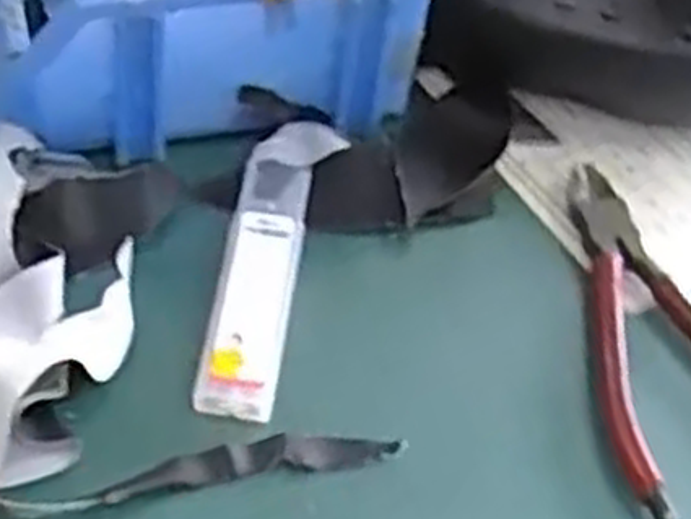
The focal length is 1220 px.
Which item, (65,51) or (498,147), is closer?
(65,51)

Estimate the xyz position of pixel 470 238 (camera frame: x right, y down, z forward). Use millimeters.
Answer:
(47, -8, 467)

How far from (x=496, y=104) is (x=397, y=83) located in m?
0.045

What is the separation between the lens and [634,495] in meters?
0.394

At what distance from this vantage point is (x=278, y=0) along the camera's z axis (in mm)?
448

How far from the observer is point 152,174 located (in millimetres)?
455

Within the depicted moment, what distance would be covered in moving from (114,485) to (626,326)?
0.190m

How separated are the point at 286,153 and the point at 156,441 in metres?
0.141

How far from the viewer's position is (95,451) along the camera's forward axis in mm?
380

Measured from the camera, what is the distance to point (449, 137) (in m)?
0.497

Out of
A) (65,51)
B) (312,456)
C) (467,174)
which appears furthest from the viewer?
(467,174)

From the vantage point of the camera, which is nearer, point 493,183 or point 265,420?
point 265,420

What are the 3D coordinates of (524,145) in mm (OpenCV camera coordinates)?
(72, -46, 503)

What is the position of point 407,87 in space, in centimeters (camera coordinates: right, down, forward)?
(2.5, -7.1, 51.2)

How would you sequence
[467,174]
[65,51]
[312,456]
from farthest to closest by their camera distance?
[467,174] → [65,51] → [312,456]

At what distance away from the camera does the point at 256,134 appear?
489mm

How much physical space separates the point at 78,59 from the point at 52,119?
3.0cm

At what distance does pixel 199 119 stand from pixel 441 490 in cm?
17.9

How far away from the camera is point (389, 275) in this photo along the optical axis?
1.460ft

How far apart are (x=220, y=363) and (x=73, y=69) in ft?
0.412

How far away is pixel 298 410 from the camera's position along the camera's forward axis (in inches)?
15.55

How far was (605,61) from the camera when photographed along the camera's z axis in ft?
1.653

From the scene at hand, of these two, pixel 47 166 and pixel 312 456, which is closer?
pixel 312 456
